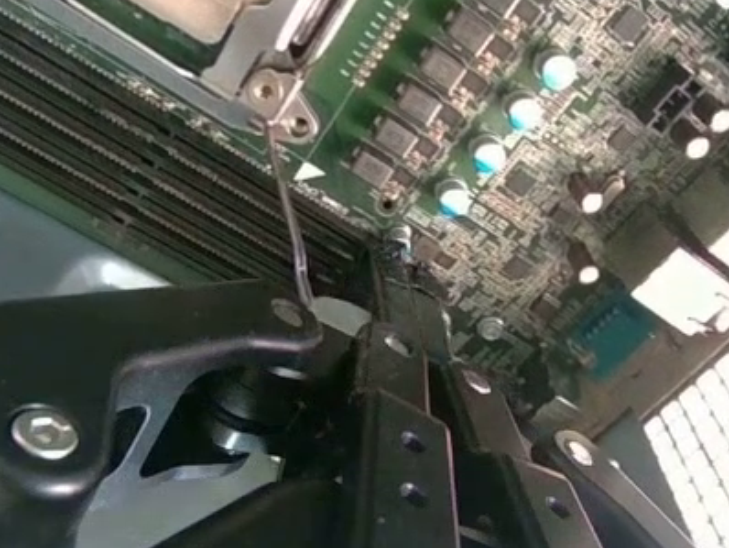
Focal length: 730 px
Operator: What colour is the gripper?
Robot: Mostly black.
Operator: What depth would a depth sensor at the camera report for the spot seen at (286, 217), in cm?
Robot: 20.3cm
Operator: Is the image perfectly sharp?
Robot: No, it's somewhat blurry.
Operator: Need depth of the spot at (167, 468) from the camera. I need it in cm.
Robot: 9.7cm
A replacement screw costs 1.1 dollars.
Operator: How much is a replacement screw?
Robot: A replacement screw costs 1.1 dollars.
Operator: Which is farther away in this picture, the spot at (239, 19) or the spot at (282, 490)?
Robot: the spot at (239, 19)
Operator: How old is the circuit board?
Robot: I can't tell the board's age from the photo.
